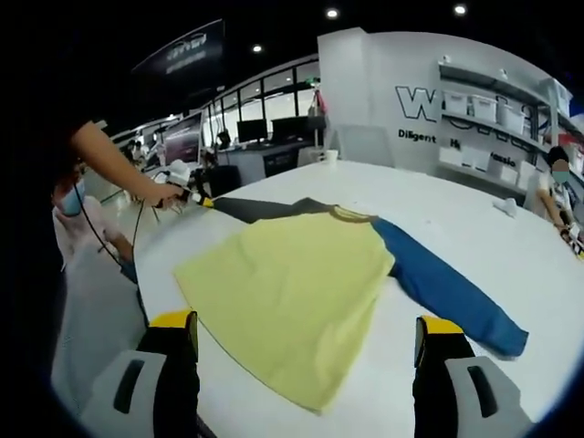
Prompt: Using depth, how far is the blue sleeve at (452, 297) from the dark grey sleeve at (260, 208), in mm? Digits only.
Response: 528

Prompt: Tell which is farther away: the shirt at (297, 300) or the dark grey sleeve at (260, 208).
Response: dark grey sleeve

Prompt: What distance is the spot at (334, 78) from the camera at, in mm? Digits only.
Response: 2104

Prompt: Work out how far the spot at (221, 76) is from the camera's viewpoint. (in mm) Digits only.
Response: 3657

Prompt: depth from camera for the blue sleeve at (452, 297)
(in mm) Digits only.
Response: 227

